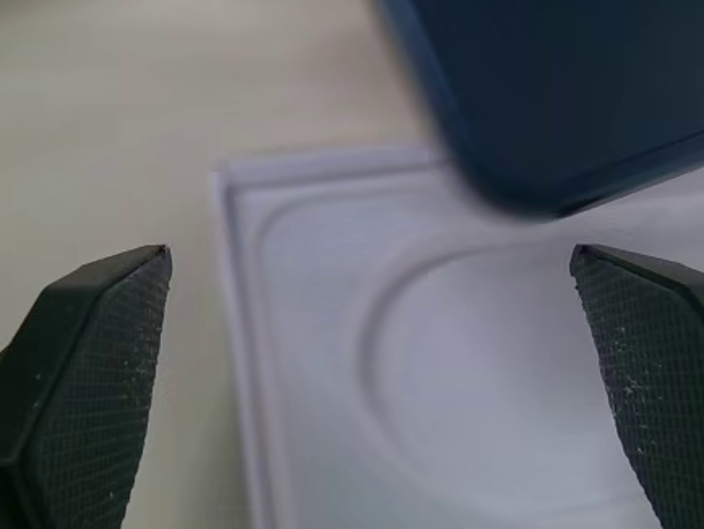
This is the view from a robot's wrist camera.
Input: the camera and the surface at (x=591, y=138) less than 0.2 m apart?
(1) No (2) Yes
Output: (2)
Input: I need to know: is the surface at (x=356, y=247) over 0.08 m from the camera?
(1) No (2) Yes
Output: (2)
Input: The surface at (x=336, y=185) is how far from the surface at (x=609, y=171)?
(1) 0.021 m (2) 0.135 m (3) 0.039 m (4) 0.072 m
Output: (4)
Input: Please tell me the depth of the surface at (x=274, y=469) as seen from the camera.
(1) 0.121 m (2) 0.025 m (3) 0.265 m (4) 0.055 m
Output: (1)
Input: Give me the range from the camera to the surface at (x=281, y=432).
(1) 0.180 m (2) 0.125 m
Output: (2)
